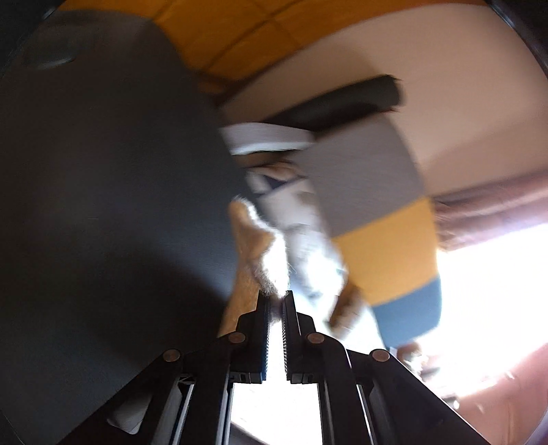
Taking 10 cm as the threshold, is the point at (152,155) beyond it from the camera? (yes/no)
Yes.
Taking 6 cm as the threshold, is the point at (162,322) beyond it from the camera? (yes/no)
Yes.
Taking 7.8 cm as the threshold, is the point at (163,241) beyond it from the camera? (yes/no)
Yes.
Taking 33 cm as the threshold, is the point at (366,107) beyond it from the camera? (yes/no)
Yes.
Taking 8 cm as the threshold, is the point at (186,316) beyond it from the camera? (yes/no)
Yes.
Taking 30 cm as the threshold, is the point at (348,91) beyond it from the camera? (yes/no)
Yes.
